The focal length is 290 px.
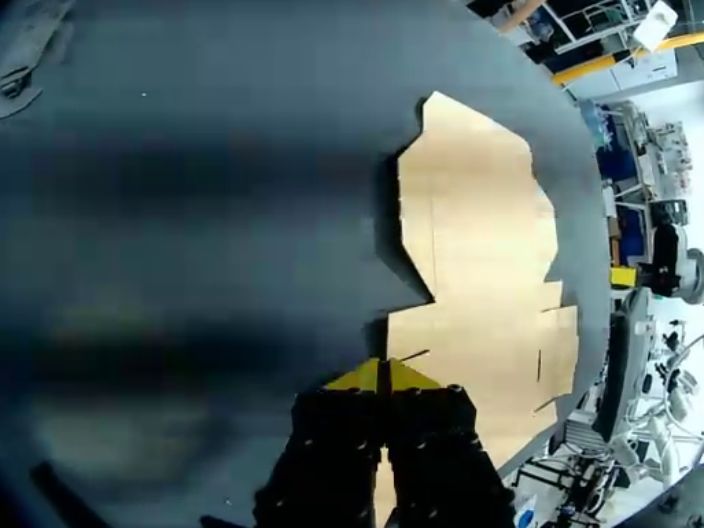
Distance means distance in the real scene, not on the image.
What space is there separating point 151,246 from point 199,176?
0.045 meters

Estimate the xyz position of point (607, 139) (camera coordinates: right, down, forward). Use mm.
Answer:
(3138, -1567, 2304)

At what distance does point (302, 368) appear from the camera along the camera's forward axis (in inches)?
6.29

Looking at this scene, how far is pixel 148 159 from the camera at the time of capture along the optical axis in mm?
122

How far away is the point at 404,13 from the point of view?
214 millimetres

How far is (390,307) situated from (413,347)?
3.5 cm

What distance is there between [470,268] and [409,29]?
0.243 meters

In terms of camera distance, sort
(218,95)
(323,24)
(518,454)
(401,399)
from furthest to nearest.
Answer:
(518,454) > (323,24) > (218,95) > (401,399)

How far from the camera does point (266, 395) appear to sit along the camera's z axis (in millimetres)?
149

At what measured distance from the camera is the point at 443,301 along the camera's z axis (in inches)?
8.28

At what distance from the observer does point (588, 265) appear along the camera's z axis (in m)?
0.402

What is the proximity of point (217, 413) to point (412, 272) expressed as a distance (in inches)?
6.17

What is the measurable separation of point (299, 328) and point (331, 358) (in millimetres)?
28

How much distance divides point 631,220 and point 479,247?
4.442 metres

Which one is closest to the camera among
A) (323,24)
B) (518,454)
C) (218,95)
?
(218,95)

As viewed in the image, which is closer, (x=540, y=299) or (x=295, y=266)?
(x=295, y=266)

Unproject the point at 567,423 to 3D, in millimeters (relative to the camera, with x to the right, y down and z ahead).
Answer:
(1401, 1107, 1325)

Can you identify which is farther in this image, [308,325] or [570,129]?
[570,129]

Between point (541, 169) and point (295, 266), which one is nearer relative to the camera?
point (295, 266)

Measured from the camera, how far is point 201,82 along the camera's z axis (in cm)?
13.3

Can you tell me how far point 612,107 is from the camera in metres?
2.420

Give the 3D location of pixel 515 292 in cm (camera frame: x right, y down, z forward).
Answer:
(16.5, 3.1, 26.2)

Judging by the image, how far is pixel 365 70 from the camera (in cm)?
18.9
